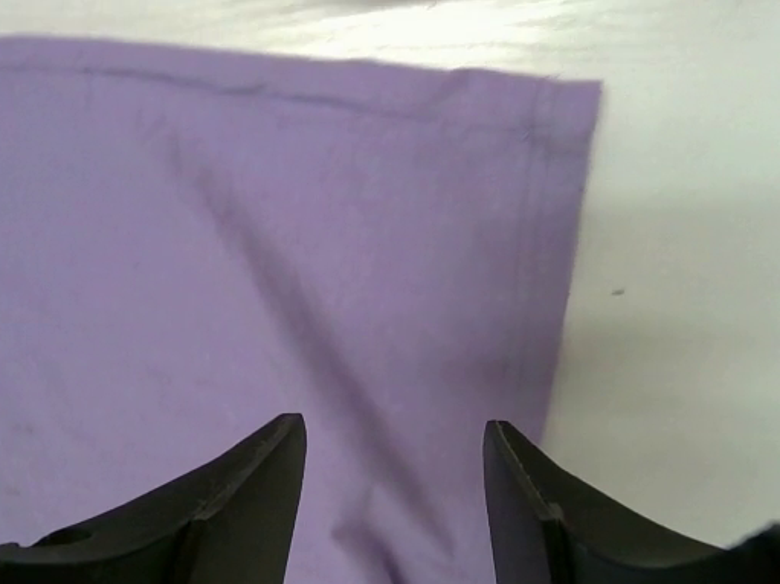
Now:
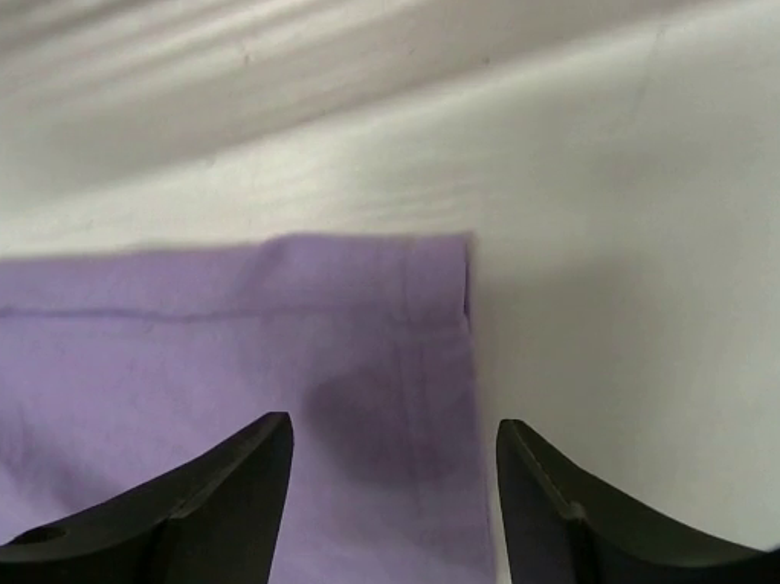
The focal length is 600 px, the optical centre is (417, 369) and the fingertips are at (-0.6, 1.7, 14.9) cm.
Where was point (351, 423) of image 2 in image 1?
[478, 240]
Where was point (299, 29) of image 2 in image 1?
out of view
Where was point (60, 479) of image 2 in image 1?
[244, 239]
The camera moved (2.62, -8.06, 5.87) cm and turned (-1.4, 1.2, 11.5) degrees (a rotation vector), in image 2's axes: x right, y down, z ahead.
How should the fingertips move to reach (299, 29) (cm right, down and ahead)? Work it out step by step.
Same point in image 1: out of view, so can't triangulate
Depth ~ 13.0 cm
Right of the camera = (x - centre x) * depth / focal length = (299 - 417) * 13.0 / 600 = -2.6 cm
Down from the camera = (y - centre y) * depth / focal length = (29 - 369) * 13.0 / 600 = -7.4 cm
From the fingertips = (right, down, depth) - fingertips = (-2.6, -7.4, 13.0) - (-0.6, 1.7, 14.9) = (-2.0, -9.1, -1.9) cm
Between the fingers? no
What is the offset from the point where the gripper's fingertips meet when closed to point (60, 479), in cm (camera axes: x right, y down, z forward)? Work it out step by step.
Same point in image 1: (244, 239)
Lens distortion: small
Without the rotation = (244, 239) rotated by (1.4, -1.2, -11.5) degrees = (205, 262)
Parallax in y = 262 - 479 = -217 px
Pixels from centre = 262 - 369 = -107 px
Depth = (focal length * move down - pixels from centre * move ahead) / parallax = (600 * (-8.06) - (-107) * 5.87) / (-217) = (-4836 - (-628.09)) / (-217) = -4207.91 / (-217) = 19.4 cm
Right of the camera ~ -11.7 cm
Down from the camera ~ 3.6 cm
From the fingertips = (right, down, depth) - fingertips = (-11.7, 3.6, 19.4) - (-0.6, 1.7, 14.9) = (-11.1, 1.9, 4.5) cm
Between the fingers? no
